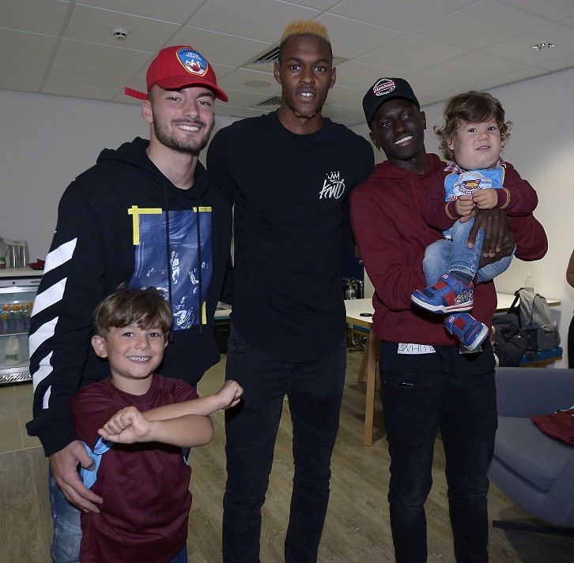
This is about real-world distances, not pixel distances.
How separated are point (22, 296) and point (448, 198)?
4.75 metres

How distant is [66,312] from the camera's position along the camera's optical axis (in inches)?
47.9

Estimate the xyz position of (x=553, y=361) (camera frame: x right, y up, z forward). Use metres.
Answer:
(2.27, -0.68, 4.34)

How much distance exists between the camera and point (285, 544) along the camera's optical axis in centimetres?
179

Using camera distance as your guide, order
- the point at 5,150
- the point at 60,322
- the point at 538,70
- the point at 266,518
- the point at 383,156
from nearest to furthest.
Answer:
the point at 60,322, the point at 266,518, the point at 538,70, the point at 5,150, the point at 383,156

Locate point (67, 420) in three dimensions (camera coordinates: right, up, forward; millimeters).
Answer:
(-518, -329, 1198)

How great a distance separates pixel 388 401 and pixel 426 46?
11.2ft

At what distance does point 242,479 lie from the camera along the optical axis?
1.60m

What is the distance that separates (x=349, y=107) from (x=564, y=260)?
9.62 ft

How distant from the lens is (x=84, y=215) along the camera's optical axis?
1.23 m

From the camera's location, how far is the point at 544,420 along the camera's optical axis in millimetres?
2332

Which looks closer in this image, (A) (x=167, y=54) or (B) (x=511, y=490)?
(A) (x=167, y=54)

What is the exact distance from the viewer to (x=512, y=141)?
16.5 ft

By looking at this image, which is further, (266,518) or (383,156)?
(383,156)

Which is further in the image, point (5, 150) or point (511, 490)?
point (5, 150)

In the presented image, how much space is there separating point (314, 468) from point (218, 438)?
6.04 ft

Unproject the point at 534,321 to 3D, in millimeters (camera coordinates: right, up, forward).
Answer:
(1990, -325, 4086)

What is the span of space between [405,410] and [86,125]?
5.46 meters

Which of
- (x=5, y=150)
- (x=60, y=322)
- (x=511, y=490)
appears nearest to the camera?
(x=60, y=322)

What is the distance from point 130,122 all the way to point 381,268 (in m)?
5.36

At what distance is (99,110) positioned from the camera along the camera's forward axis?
5.82 meters

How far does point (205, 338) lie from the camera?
1486 mm

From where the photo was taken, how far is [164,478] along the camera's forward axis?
123cm
